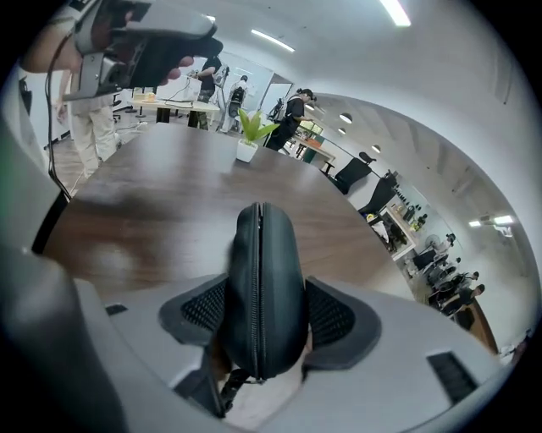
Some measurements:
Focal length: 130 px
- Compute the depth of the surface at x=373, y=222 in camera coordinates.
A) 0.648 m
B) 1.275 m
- B)
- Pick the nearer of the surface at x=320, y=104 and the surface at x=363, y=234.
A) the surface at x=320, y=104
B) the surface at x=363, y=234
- B)
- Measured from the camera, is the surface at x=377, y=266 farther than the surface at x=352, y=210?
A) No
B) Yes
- A)
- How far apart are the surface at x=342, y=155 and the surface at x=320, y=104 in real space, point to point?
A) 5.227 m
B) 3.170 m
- A)
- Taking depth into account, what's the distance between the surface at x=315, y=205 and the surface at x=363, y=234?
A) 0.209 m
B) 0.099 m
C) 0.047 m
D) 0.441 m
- A)
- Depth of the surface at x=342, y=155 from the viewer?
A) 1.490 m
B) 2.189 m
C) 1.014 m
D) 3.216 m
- B)
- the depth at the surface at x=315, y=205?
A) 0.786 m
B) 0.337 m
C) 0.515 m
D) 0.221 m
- B)
